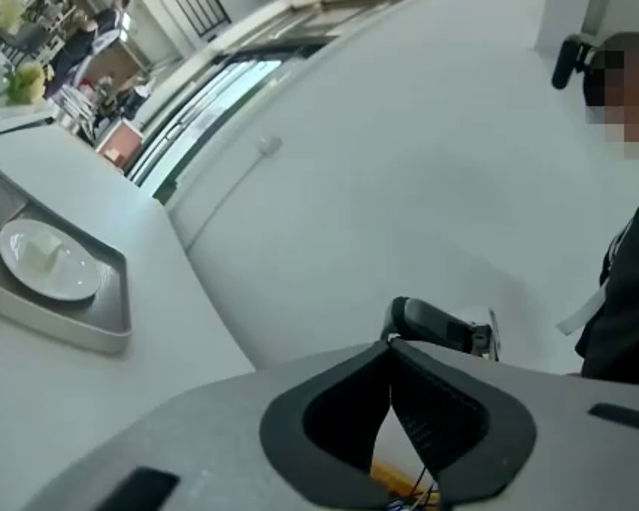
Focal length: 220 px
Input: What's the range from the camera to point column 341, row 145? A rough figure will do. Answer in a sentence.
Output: The z-distance from the camera to point column 341, row 145 is 76 centimeters.
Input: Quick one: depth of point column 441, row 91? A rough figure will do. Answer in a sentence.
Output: The camera depth at point column 441, row 91 is 66 centimeters.
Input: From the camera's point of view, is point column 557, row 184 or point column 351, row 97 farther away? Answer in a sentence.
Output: Given point column 351, row 97 and point column 557, row 184, the farther one from the lens is point column 351, row 97.
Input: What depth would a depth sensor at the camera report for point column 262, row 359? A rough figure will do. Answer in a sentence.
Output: From the viewpoint of this photo, point column 262, row 359 is 61 centimeters away.
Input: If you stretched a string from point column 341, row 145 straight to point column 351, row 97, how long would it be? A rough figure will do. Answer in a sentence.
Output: The estimated distance from point column 351, row 97 to point column 341, row 145 is 31 centimeters.
